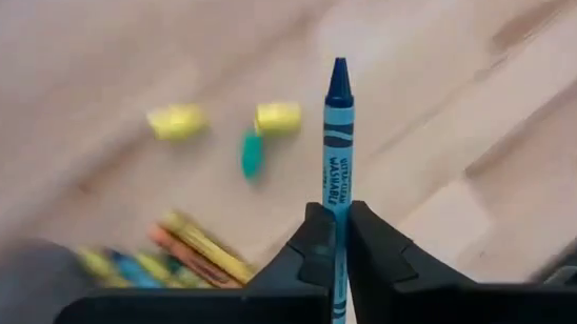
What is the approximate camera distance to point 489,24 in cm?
19.4

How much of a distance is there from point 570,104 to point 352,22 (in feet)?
0.501

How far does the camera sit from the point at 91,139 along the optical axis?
0.177m

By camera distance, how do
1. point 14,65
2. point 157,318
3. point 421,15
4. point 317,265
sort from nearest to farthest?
point 157,318 → point 317,265 → point 14,65 → point 421,15

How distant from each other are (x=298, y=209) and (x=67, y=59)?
13.9cm

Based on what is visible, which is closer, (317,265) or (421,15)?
(317,265)

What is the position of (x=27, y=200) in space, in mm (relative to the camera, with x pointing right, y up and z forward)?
(-130, -19, 177)

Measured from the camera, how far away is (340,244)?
0.091 meters

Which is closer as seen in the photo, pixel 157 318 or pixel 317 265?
pixel 157 318

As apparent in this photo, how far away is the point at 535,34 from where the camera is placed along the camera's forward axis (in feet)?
0.651

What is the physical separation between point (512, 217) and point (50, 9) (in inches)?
11.19

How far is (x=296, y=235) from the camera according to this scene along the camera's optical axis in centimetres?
8.1

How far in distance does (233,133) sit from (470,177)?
0.478 ft

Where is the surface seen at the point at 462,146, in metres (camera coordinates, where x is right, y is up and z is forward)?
(0.107, 0.009, 0.202)

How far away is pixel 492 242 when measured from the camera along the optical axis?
0.212 meters

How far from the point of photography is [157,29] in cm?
17.4

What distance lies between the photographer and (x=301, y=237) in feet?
0.260

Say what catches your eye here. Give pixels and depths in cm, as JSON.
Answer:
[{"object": "blue crayon", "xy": [336, 138], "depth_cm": 9.3}]
